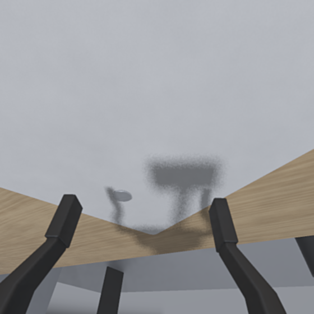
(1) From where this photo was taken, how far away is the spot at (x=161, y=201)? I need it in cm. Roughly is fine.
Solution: 21 cm
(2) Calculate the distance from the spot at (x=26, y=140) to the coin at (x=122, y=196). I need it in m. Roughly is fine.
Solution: 0.10 m
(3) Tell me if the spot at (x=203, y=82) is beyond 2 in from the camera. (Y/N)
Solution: Y
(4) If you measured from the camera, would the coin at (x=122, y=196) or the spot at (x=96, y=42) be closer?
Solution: the spot at (x=96, y=42)
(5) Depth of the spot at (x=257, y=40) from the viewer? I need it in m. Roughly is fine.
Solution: 0.09 m
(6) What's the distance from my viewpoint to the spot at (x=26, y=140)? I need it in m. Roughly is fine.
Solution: 0.15 m
